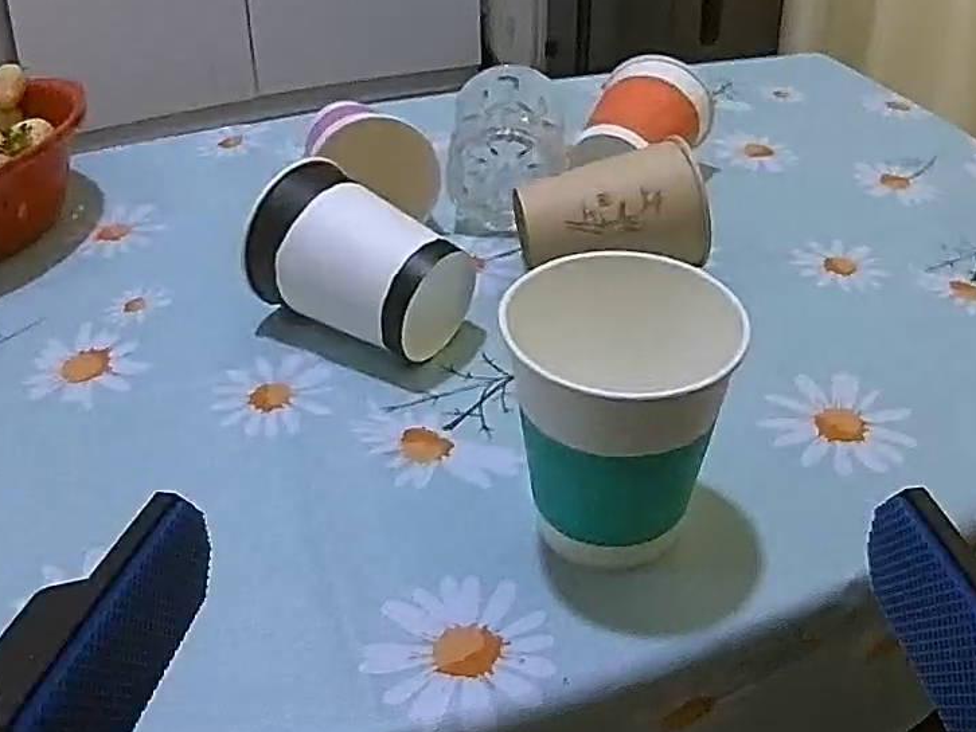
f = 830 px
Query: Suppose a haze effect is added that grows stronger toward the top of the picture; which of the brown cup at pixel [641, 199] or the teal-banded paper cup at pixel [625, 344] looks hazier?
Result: the brown cup
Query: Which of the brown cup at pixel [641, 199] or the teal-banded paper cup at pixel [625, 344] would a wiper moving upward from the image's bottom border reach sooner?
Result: the teal-banded paper cup
